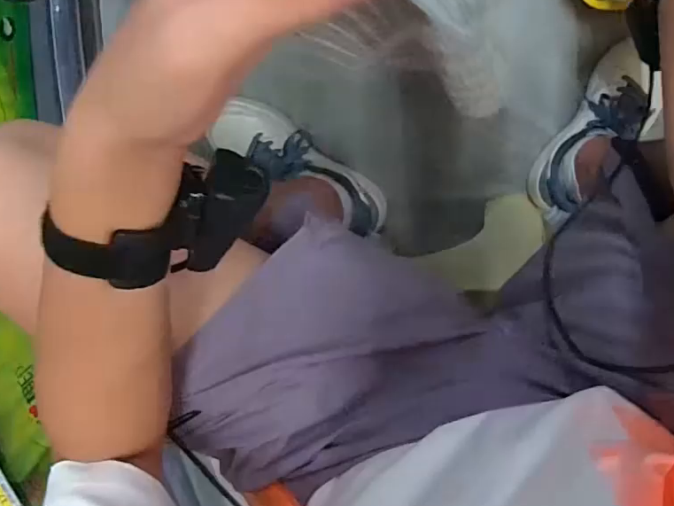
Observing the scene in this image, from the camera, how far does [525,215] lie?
686 millimetres

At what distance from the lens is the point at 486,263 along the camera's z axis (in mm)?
610

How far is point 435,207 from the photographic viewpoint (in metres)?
0.737

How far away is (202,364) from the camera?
379 mm

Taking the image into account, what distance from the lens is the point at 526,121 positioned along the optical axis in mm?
692

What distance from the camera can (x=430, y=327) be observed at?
17.63 inches

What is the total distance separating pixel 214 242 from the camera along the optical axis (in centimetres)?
28.8

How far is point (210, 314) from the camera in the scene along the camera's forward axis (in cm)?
38.3
